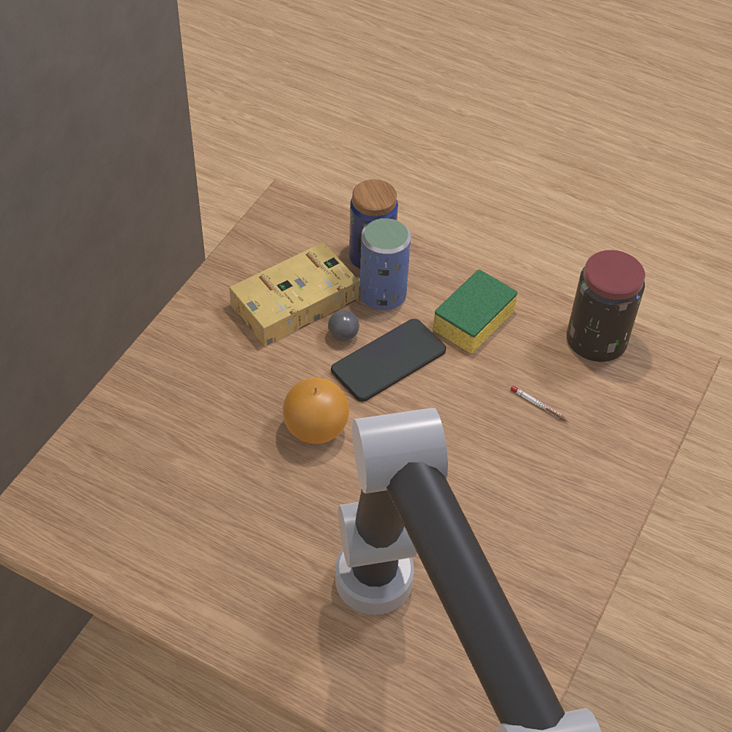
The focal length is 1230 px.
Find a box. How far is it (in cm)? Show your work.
Position in the image: (293, 293)
Edges: (242, 319), (345, 266)
Span in pixels = √((345 − 242)² + (319 − 266)²) = 116 px
Real span ≈ 16.1 cm
Depth = focal length × real span / span in pixels = 1230 × 16.1 / 116 = 170.7 cm
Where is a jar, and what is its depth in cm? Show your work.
Position in the image: (605, 305)
Edges: (589, 359), (621, 251)
Span in pixels = √((621 − 589)² + (359 − 251)²) = 113 px
Real span ≈ 15.4 cm
Depth = focal length × real span / span in pixels = 1230 × 15.4 / 113 = 167.6 cm
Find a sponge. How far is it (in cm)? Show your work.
Position in the image: (474, 311)
Edges: (447, 338), (502, 283)
Span in pixels = √((502 − 447)² + (338 − 283)²) = 78 px
Real span ≈ 11.1 cm
Depth = focal length × real span / span in pixels = 1230 × 11.1 / 78 = 175.0 cm
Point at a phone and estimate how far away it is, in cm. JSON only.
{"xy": [388, 359], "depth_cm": 164.6}
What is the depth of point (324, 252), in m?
1.723
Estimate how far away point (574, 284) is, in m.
2.866
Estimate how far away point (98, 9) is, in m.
1.568
